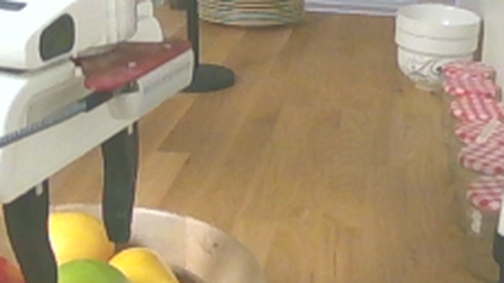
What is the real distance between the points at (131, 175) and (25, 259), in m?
0.107
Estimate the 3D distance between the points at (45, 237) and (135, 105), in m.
0.115
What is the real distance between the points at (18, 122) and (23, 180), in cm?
3.7
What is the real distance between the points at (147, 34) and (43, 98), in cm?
11.4
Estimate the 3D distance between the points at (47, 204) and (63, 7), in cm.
13.2
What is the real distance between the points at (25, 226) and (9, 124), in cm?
9.1
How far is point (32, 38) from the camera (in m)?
0.476
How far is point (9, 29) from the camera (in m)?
0.476
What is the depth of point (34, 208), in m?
0.538
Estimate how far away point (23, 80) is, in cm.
48.4
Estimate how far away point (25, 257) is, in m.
0.562
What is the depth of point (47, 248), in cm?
55.9
